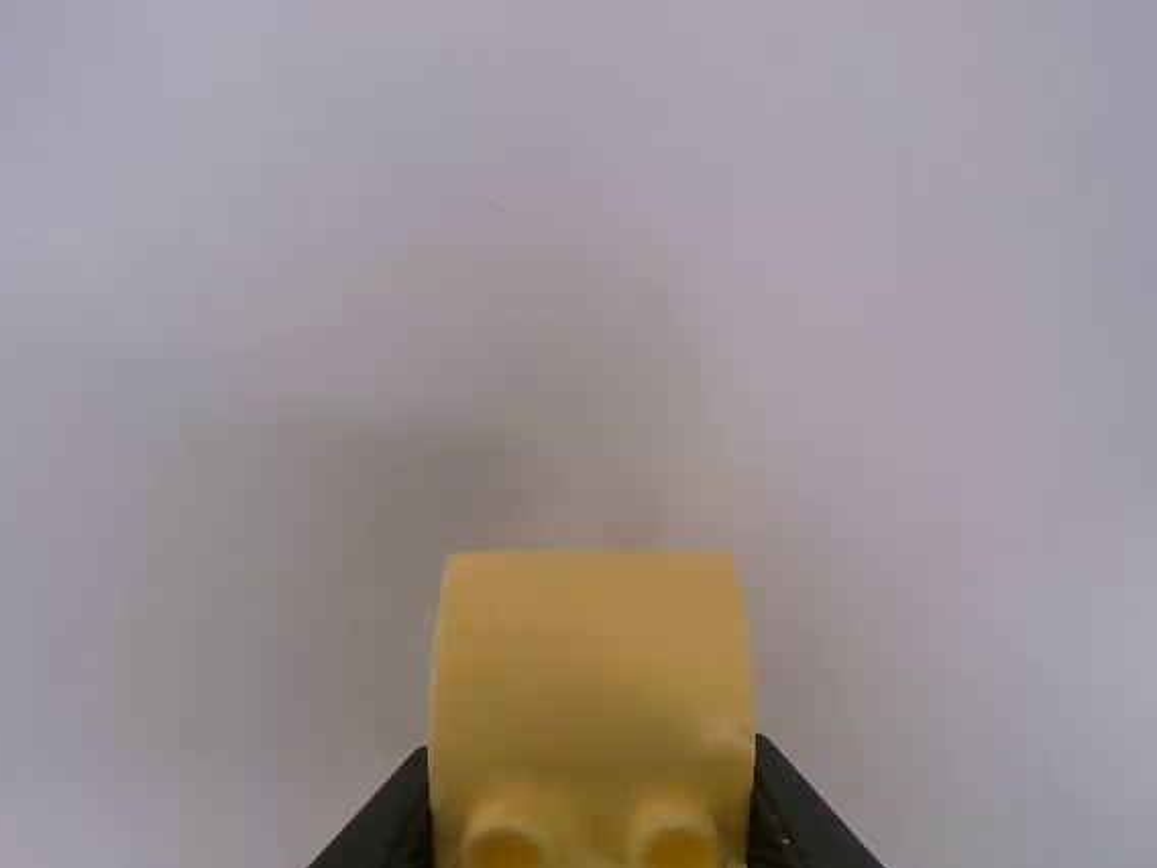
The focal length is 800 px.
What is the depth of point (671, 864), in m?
0.077
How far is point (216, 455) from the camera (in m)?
0.119
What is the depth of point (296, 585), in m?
0.122
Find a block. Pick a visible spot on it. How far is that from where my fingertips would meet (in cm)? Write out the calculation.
Where the fingertips would meet: at (591, 785), depth: about 9.5 cm
Block: at (595, 697), depth: about 8.0 cm
Ahead = object depth - fingertip depth = 8.0 - 9.5 = -1.5 cm
Right of the fingertips: about 0.0 cm
Down from the fingertips: about -1.4 cm
Total distance = sqrt(ahead^2 + right^2 + down^2) = sqrt((-1.5)^2 + 0.0^2 + (-1.4)^2) = 2.1 cm
